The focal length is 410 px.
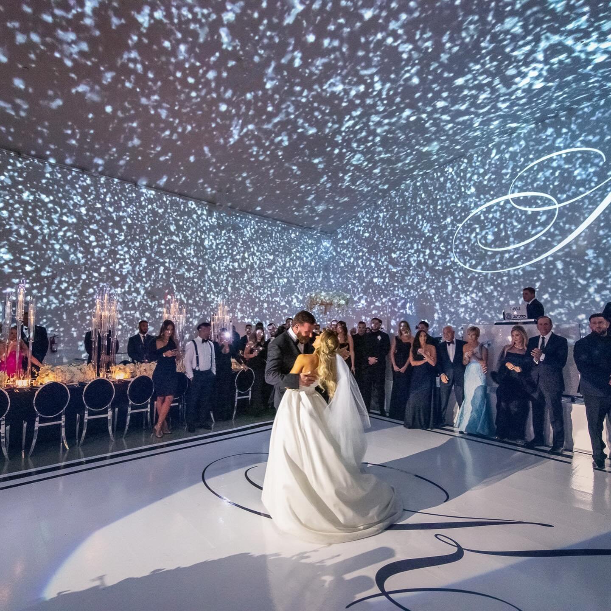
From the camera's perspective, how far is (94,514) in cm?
280

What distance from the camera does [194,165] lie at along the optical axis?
721 cm

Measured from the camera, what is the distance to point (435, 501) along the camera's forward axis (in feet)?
10.1

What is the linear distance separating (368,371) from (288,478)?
416 cm

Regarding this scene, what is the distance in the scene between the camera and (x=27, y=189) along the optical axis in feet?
22.2

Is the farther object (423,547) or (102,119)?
(102,119)

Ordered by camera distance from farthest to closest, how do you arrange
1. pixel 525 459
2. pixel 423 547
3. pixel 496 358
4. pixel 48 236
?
pixel 48 236 > pixel 496 358 > pixel 525 459 > pixel 423 547

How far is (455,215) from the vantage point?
25.3 feet

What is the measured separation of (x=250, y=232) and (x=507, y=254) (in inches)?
216

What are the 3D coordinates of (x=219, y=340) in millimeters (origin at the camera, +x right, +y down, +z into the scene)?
(-1679, 681, 7910)

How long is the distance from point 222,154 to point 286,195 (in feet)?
6.87

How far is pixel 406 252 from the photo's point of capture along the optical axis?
8.56 meters

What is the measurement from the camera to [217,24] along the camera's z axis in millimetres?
4234

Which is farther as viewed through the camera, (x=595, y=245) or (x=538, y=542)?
(x=595, y=245)

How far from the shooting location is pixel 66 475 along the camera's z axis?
356cm

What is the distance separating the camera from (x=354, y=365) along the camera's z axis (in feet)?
22.0

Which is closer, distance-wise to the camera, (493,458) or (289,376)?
(289,376)

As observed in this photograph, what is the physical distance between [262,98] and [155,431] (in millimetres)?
4562

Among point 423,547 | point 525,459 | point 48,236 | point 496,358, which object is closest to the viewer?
point 423,547

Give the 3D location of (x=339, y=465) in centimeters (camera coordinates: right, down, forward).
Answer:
(22, 104, 265)

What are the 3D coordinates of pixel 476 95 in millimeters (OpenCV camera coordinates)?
(2451, -3010, 5824)

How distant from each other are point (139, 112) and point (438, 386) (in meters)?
5.61

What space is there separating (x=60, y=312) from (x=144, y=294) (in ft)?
4.79
